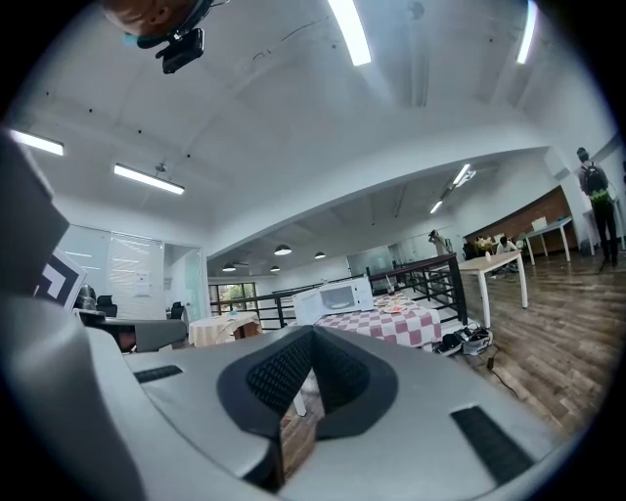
**Question:** Find which of the microwave near (337, 296) and point (349, 322) lies farther from the camera.
**Answer:** microwave near (337, 296)

**Question:** Is it the case that point (392, 300) lies farther from the camera than point (307, 173)? Write 1 for yes and 0 for no.
**Answer:** 0

**Question:** How long would a straight line from the microwave near (337, 296) to point (398, 153) be (m)? Digits only.
**Answer:** 2.09

**Question:** What's the camera depth reading for point (275, 219) (m)? Digits only.
**Answer:** 2.47

**Question:** Depth to point (398, 153), please. (Unit: m) Digits only.
**Answer:** 1.69

